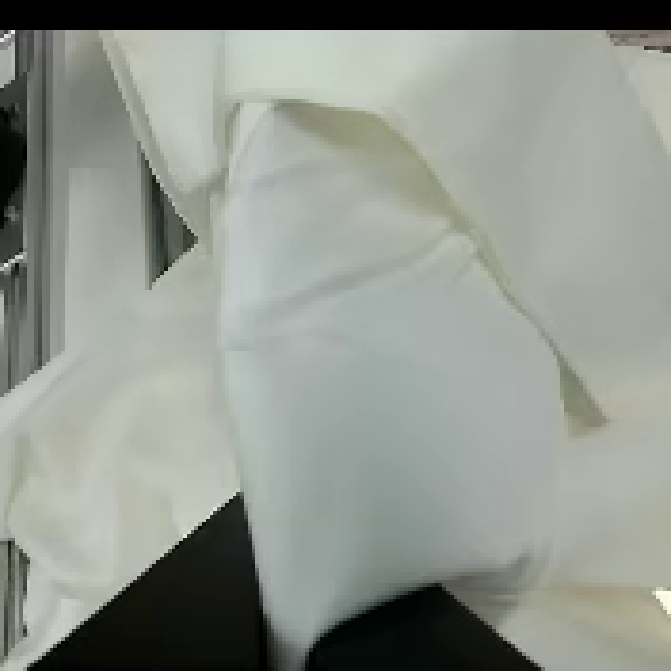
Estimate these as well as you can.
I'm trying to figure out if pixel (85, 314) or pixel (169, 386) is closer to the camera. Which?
Pixel (169, 386).

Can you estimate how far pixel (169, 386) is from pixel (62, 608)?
About 121mm, straight-line.

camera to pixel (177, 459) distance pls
Depth: 422mm.

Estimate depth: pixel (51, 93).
Somewhere near 678mm.

